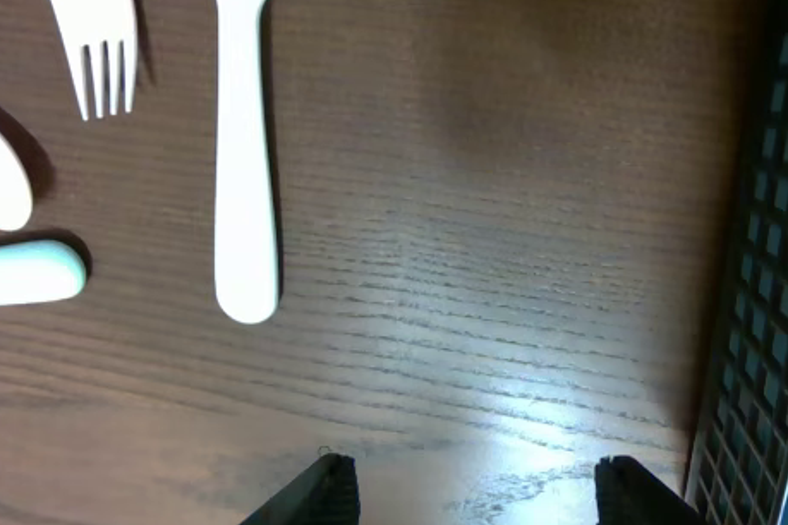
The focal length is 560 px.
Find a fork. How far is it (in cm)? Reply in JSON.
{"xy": [84, 28], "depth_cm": 17.2}
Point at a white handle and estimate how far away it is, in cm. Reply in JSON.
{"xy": [31, 271], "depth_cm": 19.6}
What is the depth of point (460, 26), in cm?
17.1
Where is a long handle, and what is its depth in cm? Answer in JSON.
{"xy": [246, 249], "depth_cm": 19.2}
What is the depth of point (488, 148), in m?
0.18
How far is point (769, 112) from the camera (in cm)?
15.7
